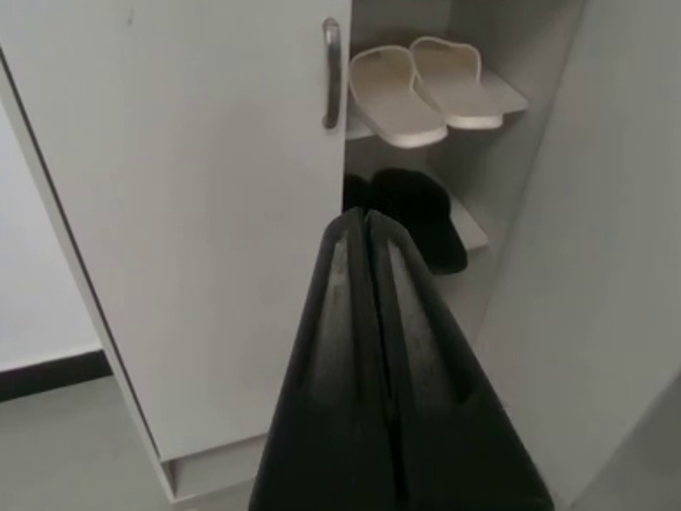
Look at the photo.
Check the photo: how much farther is the point at (632, 217) than the point at (280, 91) (cm)? Use a full sentence.
Along the viewing axis, the point at (632, 217) lies beyond the point at (280, 91) by 14.6cm.
Check the photo: how much farther is the point at (386, 14) than the point at (263, 51) (cm)? Use a full sentence.
Along the viewing axis, the point at (386, 14) lies beyond the point at (263, 51) by 36.0cm.
Check the photo: how much farther is the point at (561, 277) than the point at (104, 67) (cm)? Use a full sentence.
Along the viewing axis, the point at (561, 277) lies beyond the point at (104, 67) by 35.5cm.
The point at (156, 284) — depth (cm)? Tell me briefly.
The point at (156, 284) is at a depth of 60.0cm.
Find the real distance, not the image one, between the point at (104, 67) and the point at (386, 14). In cm, please. Use a full sentence.
A straight line from the point at (104, 67) to the point at (386, 14) would be 51.4cm long.
